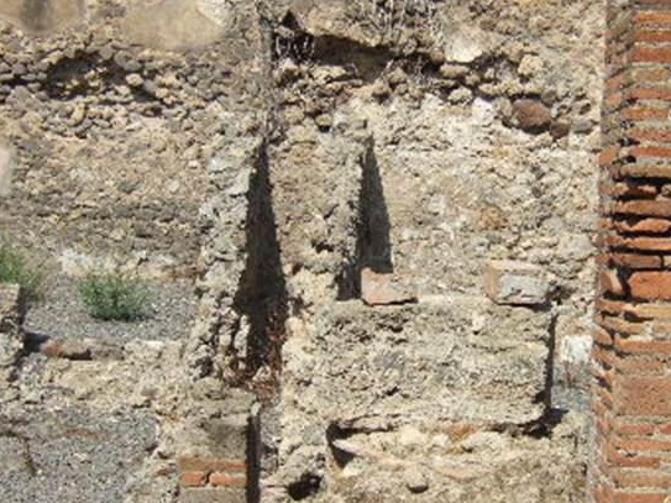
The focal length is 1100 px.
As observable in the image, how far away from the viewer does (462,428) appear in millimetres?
5794

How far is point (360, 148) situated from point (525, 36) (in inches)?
95.5

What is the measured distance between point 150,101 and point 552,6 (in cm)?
555

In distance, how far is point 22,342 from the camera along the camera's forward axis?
30.4 feet

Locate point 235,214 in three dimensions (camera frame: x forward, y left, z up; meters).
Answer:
(9.09, 0.81, 0.30)

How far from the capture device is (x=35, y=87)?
46.5 ft

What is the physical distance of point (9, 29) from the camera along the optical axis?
46.5 feet

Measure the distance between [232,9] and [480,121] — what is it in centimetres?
457

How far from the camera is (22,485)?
701cm

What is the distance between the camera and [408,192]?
11092 mm

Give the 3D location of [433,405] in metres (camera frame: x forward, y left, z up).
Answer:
(5.84, -0.52, -0.83)

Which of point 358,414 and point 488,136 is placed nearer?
point 358,414

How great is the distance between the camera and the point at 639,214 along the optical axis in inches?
143

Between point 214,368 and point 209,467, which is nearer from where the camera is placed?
point 209,467

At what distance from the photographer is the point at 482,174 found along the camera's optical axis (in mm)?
11091

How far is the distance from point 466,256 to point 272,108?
8.16 ft

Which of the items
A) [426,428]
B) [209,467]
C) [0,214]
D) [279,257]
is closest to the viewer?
[209,467]

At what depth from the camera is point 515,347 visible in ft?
18.8

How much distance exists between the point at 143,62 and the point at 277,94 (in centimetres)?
355

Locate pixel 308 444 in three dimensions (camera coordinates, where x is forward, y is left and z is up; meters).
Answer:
(6.16, 0.15, -1.09)

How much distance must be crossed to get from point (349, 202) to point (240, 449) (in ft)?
16.8

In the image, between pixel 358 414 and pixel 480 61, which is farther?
pixel 480 61

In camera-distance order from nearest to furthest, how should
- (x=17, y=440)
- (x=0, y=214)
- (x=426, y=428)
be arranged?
(x=426, y=428), (x=17, y=440), (x=0, y=214)
